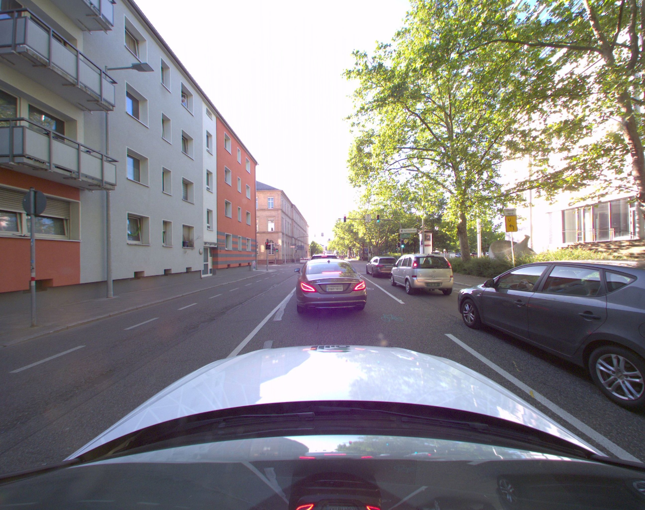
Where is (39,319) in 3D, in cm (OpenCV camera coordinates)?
(-688, 156, 578)

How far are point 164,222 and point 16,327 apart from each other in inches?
322

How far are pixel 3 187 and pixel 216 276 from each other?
1235cm

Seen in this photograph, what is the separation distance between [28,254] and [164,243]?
6118 mm

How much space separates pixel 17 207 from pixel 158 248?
529cm

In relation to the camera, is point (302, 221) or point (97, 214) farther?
point (302, 221)

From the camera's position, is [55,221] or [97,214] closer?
[55,221]

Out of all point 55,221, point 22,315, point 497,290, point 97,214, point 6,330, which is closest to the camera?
point 497,290

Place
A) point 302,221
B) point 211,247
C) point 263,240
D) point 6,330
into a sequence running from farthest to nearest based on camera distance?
1. point 302,221
2. point 263,240
3. point 211,247
4. point 6,330

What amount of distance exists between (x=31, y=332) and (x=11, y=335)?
0.27m

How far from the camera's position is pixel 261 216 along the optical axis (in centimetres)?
4476

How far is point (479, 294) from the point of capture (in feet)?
15.8

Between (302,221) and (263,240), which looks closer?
(263,240)

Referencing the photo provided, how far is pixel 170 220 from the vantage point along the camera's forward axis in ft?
42.4

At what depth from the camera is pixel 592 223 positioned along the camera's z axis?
65.9ft

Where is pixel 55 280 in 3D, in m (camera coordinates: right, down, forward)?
(-8.43, 0.83, 7.49)

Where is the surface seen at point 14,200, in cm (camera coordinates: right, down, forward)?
(-876, -148, 676)

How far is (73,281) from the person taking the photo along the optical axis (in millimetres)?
8003

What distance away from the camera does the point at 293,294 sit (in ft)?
31.6

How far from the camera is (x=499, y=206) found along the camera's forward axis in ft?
62.4

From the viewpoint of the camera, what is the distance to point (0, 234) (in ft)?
21.3

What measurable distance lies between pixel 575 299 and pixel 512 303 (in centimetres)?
97

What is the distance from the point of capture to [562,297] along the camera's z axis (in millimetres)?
3107
